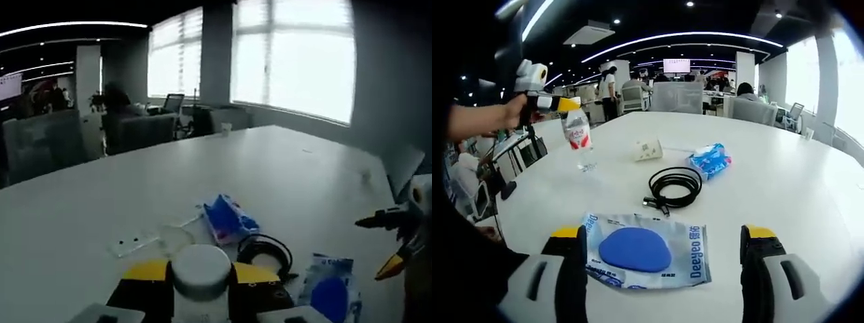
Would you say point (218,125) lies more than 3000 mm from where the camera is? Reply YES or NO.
NO.
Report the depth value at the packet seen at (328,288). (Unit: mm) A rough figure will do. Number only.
265
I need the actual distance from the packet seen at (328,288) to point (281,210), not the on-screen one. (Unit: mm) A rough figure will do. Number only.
284
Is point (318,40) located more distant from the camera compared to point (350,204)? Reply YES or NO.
YES.
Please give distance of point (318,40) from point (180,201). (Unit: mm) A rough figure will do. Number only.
2621
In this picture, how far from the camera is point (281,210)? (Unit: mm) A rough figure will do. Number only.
533
